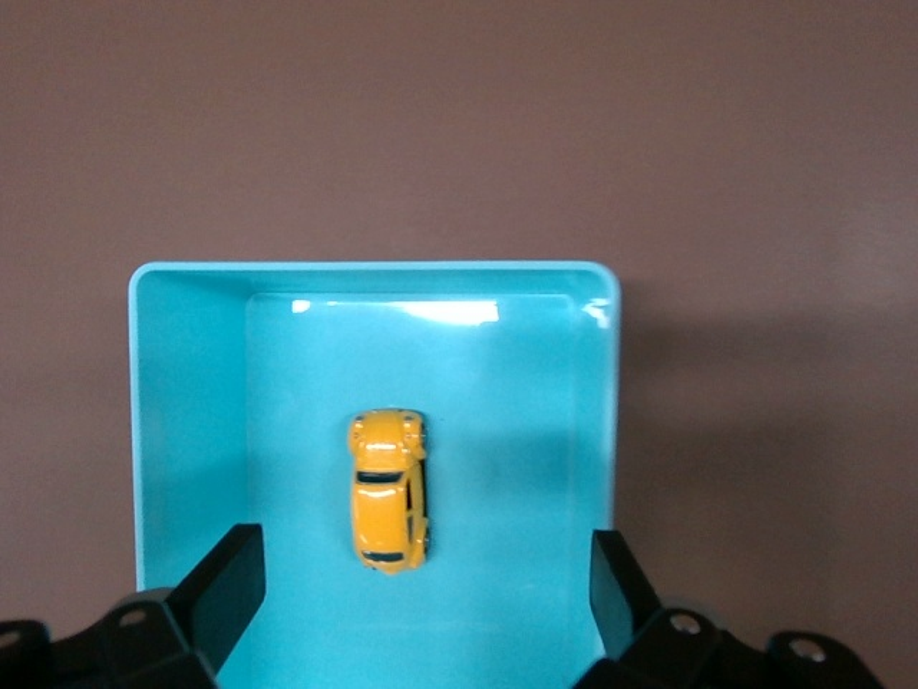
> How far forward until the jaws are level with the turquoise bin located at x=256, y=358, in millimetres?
about 217 mm
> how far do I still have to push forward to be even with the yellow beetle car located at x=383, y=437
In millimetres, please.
about 180 mm
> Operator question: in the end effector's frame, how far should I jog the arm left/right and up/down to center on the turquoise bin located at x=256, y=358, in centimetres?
left: 13.1 cm; up: 3.8 cm
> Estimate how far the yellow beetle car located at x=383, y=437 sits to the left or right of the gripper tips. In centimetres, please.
left: 3.9 cm
